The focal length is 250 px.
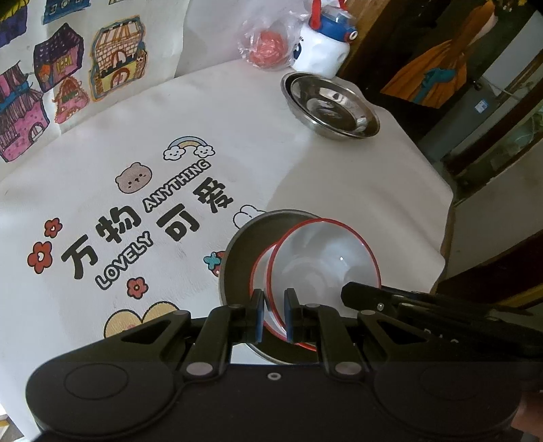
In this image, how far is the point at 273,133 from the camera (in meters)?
0.317

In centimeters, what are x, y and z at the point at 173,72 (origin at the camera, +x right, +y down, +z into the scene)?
(-14.7, -23.7, 29.6)

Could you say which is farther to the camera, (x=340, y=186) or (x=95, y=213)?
(x=340, y=186)

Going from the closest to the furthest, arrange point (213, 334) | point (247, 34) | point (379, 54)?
point (213, 334) < point (247, 34) < point (379, 54)

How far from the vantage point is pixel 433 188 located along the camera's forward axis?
410 mm

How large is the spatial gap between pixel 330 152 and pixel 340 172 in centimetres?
3.6

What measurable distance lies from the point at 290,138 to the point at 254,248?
0.656 feet

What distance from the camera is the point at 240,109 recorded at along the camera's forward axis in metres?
0.317

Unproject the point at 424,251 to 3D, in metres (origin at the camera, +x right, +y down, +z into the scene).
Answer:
(0.219, 0.024, 0.323)

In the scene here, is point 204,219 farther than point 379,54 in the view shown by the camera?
No

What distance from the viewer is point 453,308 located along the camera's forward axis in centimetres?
9.5

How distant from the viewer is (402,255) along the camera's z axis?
0.997ft

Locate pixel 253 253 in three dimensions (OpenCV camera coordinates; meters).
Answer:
(-0.014, 0.013, 0.181)

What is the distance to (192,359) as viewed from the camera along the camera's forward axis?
0.062 m

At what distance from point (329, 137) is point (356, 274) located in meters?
0.241

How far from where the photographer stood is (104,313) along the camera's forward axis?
0.544ft

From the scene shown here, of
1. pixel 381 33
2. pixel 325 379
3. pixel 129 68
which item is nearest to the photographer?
pixel 325 379

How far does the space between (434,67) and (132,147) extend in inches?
39.92

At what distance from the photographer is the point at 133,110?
10.15 inches

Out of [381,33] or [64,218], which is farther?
[381,33]

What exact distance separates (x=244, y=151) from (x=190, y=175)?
0.075 metres

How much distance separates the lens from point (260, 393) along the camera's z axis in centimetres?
5.1

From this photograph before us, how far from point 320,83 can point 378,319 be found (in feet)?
1.371
